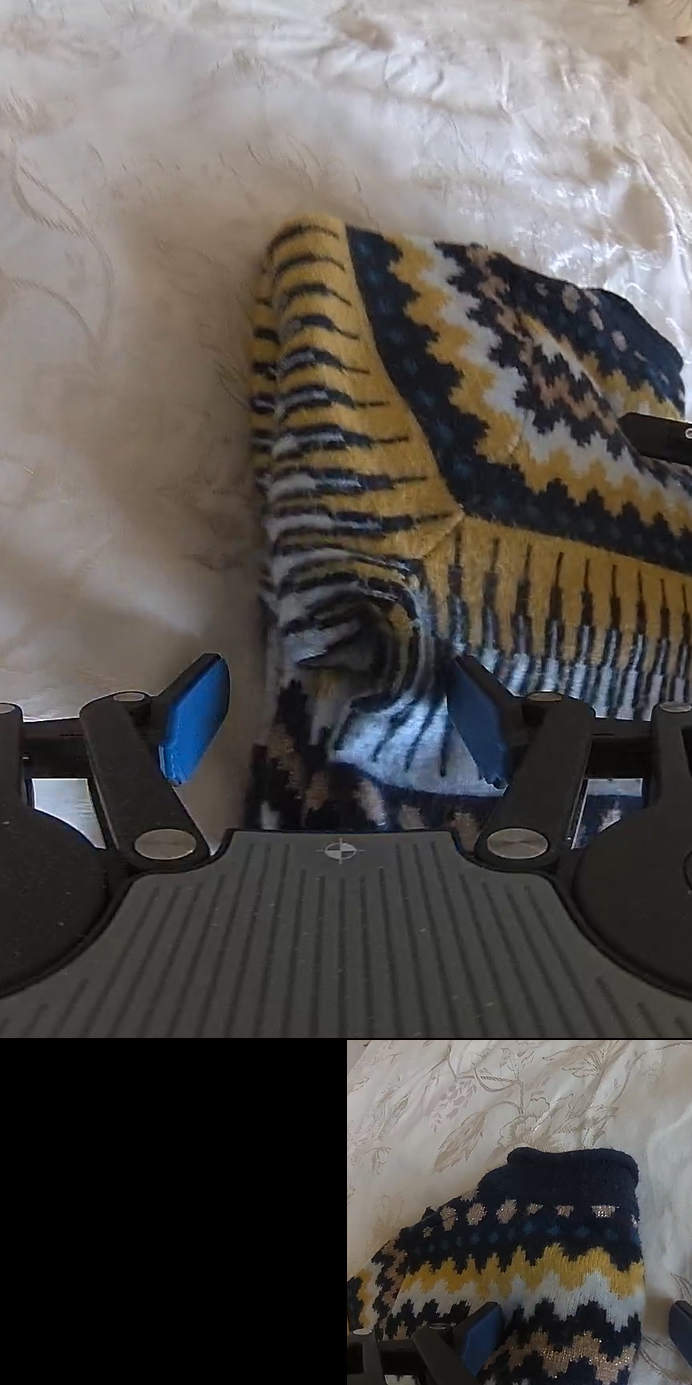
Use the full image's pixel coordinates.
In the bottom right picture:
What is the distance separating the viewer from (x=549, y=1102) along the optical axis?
0.223 m

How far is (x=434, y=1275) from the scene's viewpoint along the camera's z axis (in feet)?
0.586

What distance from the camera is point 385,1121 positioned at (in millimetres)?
401

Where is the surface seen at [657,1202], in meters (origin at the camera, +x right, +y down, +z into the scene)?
(0.062, -0.005, 0.151)

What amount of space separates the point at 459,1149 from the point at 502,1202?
11.1 cm

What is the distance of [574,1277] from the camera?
5.13 inches

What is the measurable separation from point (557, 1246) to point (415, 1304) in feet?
0.297

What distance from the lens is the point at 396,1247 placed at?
210mm

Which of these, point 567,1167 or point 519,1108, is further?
point 519,1108

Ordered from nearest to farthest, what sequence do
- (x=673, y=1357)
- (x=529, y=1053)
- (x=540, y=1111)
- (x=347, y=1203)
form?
(x=673, y=1357)
(x=540, y=1111)
(x=529, y=1053)
(x=347, y=1203)

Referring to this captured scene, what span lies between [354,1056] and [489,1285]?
171.3 cm

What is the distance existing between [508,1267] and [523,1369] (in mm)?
44

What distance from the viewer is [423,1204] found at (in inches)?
10.36

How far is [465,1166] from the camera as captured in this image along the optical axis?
24.9 cm

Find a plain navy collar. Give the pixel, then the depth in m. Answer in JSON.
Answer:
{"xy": [579, 1165], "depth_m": 0.138}

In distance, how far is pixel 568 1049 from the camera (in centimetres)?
23.9

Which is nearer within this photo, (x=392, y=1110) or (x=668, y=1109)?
(x=668, y=1109)

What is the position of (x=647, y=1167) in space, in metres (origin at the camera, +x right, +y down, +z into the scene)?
(0.061, -0.022, 0.159)
